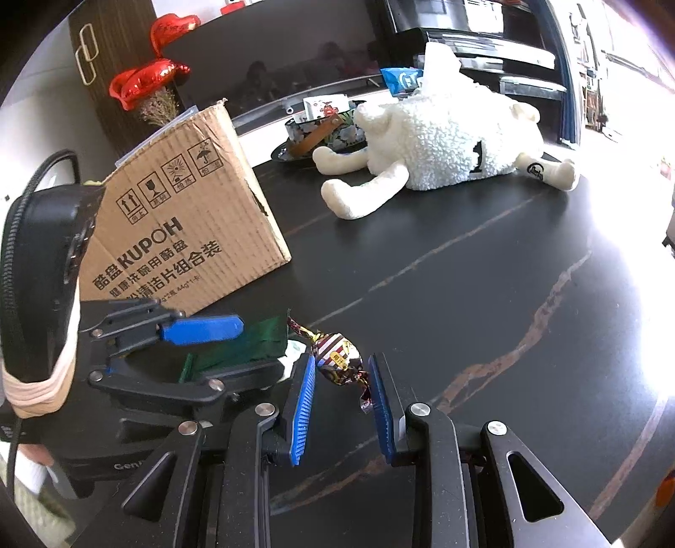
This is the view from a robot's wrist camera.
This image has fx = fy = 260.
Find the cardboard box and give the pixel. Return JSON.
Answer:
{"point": [186, 228]}
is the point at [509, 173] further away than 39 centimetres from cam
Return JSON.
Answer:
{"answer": false}
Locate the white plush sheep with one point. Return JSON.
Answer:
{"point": [443, 143]}
